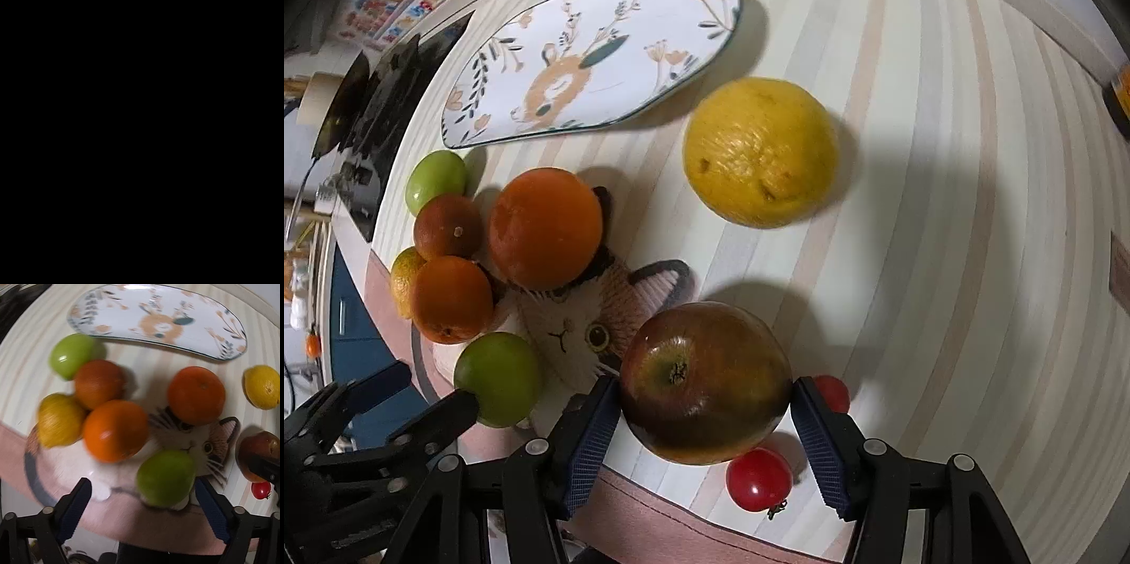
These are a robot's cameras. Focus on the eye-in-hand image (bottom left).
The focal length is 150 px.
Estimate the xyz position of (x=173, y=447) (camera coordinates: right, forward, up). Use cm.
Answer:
(3.8, 17.0, -2.6)

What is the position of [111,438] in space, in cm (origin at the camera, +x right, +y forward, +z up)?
(-2.2, 11.6, -1.1)

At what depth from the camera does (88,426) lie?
118 mm

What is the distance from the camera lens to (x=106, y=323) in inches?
7.30

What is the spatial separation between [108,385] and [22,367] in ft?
0.616

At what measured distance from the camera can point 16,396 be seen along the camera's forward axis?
17.7cm

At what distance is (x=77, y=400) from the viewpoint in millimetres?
138

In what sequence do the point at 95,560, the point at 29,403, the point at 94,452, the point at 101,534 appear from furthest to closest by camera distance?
the point at 95,560, the point at 29,403, the point at 101,534, the point at 94,452

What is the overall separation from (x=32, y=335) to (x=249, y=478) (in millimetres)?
413

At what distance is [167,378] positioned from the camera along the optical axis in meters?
0.182

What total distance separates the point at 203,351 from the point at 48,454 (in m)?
0.243

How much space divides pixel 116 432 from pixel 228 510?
95 millimetres

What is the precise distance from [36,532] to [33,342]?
0.287 m

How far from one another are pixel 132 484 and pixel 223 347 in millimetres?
229

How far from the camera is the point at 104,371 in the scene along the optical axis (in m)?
0.131

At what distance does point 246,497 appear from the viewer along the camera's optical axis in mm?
160

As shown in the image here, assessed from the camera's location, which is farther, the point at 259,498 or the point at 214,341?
the point at 214,341

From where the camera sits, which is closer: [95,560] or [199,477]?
[199,477]

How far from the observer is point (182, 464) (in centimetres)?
12.9

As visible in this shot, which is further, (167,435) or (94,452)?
(167,435)

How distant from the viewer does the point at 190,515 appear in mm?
157

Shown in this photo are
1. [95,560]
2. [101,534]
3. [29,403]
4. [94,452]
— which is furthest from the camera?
[95,560]

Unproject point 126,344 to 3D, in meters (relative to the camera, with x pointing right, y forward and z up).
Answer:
(-0.018, 0.188, 0.111)
